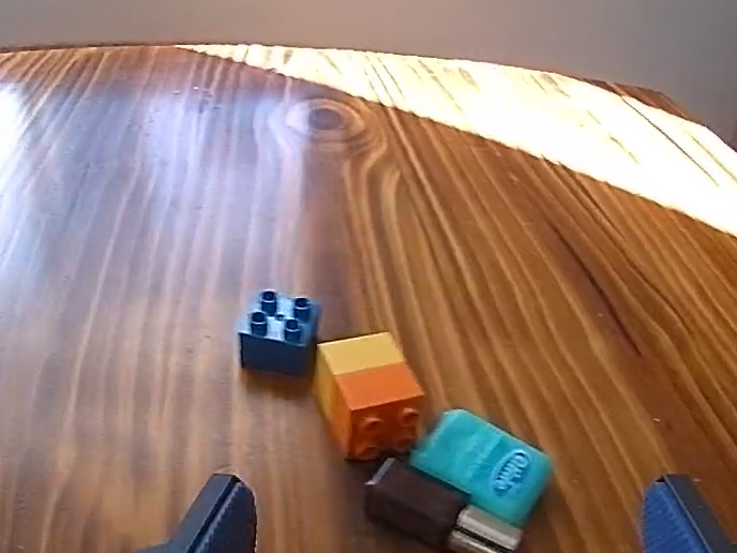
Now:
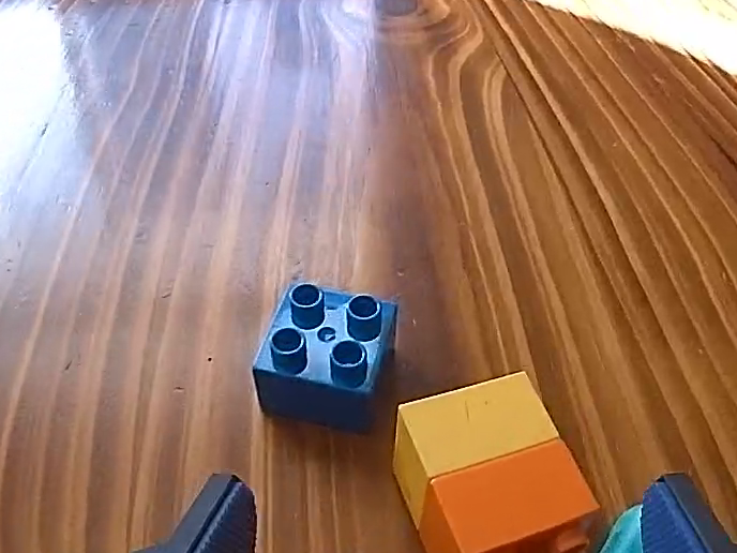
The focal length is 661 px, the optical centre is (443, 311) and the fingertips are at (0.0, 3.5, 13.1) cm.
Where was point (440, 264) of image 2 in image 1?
[347, 292]
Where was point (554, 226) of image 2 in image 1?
[422, 272]
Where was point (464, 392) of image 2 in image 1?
[356, 341]
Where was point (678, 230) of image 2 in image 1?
[506, 275]
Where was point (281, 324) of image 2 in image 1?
[252, 312]
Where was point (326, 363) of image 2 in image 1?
[279, 331]
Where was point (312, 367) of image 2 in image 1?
[271, 332]
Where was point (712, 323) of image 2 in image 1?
[522, 329]
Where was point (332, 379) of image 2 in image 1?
[283, 339]
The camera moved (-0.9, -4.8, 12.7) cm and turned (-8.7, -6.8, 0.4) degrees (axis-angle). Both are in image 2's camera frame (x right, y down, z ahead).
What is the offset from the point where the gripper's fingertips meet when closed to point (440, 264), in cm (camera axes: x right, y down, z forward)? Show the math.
Match in image 1: (347, 292)
Lens distortion: small
Without the rotation = (347, 292) rotated by (8.7, 6.8, -0.4) degrees = (425, 191)
Disparity in y = 191 - 264 = -73 px
Pixels from centre = 191 - 311 = -120 px
Depth = (focal length * move down - pixels from centre * move ahead) / disparity = (661 * (-4.8) - (-120) * 12.7) / (-73) = (-3172.8 - (-1524)) / (-73) = -1648.8 / (-73) = 22.6 cm
Right of the camera = (x - centre x) * depth / focal length = (440 - 443) * 22.6 / 661 = -0.1 cm
Down from the camera = (y - centre y) * depth / focal length = (264 - 311) * 22.6 / 661 = -1.6 cm
Offset = (right, down, depth) - fingertips = (-0.1, -1.6, 22.6) - (0.0, 3.5, 13.1) = (-0.1, -5.1, 9.5) cm
If I closed now, would that point be between the fingertips? no
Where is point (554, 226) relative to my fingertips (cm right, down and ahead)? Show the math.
Match in image 1: (422, 272)
Lens distortion: small
Without the rotation = (422, 272) rotated by (8.7, 6.8, -0.4) degrees = (501, 169)
Disparity in y = 169 - 226 = -57 px
Pixels from centre = 169 - 311 = -142 px
Depth = (focal length * move down - pixels from centre * move ahead) / disparity = (661 * (-4.8) - (-142) * 12.7) / (-57) = (-3172.8 - (-1803.4)) / (-57) = -1369.4 / (-57) = 24.0 cm
Right of the camera = (x - centre x) * depth / focal length = (554 - 443) * 24.0 / 661 = 4.0 cm
Down from the camera = (y - centre y) * depth / focal length = (226 - 311) * 24.0 / 661 = -3.1 cm
Offset = (right, down, depth) - fingertips = (4.0, -3.1, 24.0) - (0.0, 3.5, 13.1) = (4.0, -6.6, 10.9) cm
If I closed now, would that point be between the fingertips? no
